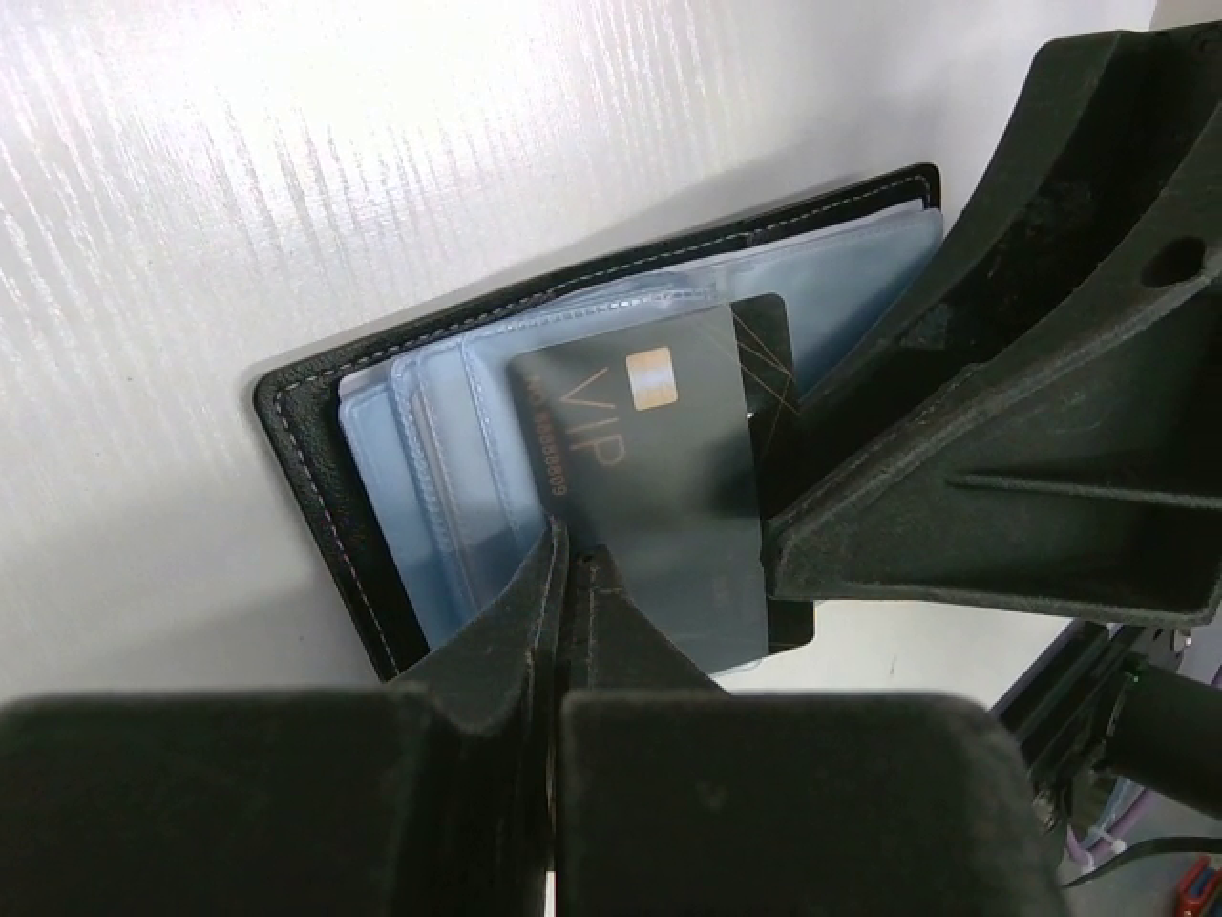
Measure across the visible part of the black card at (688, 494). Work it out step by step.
Physical size ≈ 3.9 cm
Edge pixels: (569, 523), (755, 479)
Size in pixels = √((755 − 569)² + (523 − 479)²) = 191 px
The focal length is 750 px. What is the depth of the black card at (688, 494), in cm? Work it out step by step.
Distance from the camera = focal length × physical size / size in pixels = 750 × 3.9 / 191 = 15.3 cm
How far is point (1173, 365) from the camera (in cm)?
12.3
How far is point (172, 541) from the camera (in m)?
0.119
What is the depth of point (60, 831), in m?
0.030
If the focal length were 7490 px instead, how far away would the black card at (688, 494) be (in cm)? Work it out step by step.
Distance from the camera = focal length × physical size / size in pixels = 7490 × 3.9 / 191 = 152.9 cm
